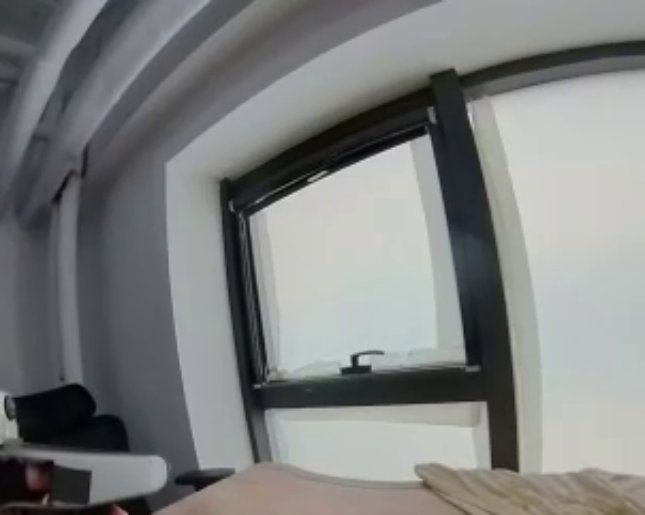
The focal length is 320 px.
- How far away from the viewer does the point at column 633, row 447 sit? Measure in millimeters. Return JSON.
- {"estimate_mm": 537}
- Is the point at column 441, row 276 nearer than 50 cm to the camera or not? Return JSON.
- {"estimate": false}
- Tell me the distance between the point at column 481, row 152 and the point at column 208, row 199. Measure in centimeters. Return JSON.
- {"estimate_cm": 102.2}
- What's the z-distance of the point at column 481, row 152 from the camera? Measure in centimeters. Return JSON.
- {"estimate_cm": 87.8}
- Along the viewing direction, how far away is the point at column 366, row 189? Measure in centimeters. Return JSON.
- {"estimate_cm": 114.1}
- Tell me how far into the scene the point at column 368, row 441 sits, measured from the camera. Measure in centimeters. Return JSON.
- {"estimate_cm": 95.2}
